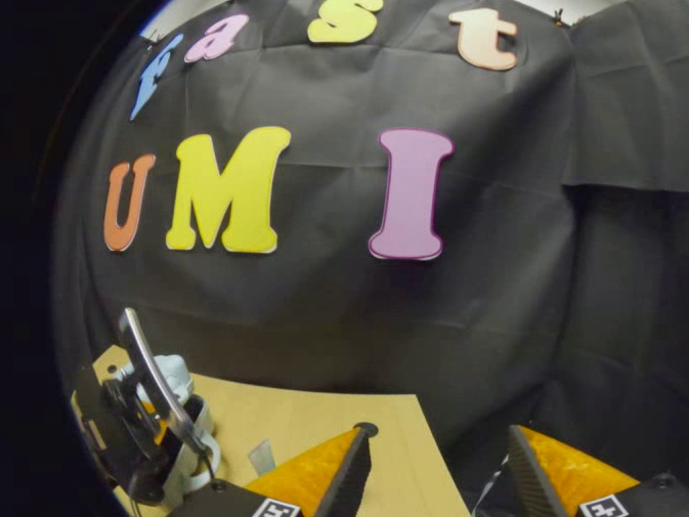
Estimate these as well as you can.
Q: The black cloth wall at pixel (418, 322) from the surface at (474, 483), distance?
A. 12.9 in
B. 19.2 in
C. 28.6 in
A: C
Q: Checking: how far is the surface at (534, 179) from my camera right now?
A. 29.6 in
B. 45.7 in
A: A
Q: what is distance of the black cloth wall at pixel (418, 322) to the camera
A. 30.1 in
B. 17.8 in
A: A
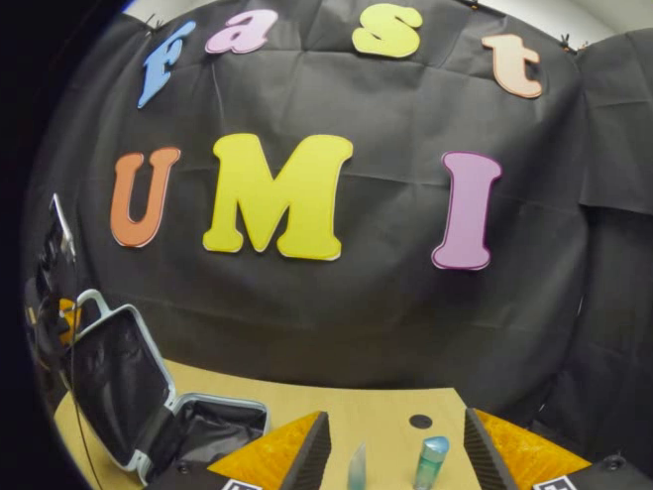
Q: The teal bottle at pixel (431, 464) from the surface at (393, 267), distance?
A. 39.1 in
B. 19.3 in
A: B
Q: Checking: how far is the surface at (393, 267) from my camera right now?
A. 41.4 in
B. 29.3 in
A: B
Q: what is distance of the surface at (414, 274) to the camera
A. 29.6 in
B. 49.3 in
C. 82.1 in
D. 136.9 in
A: A
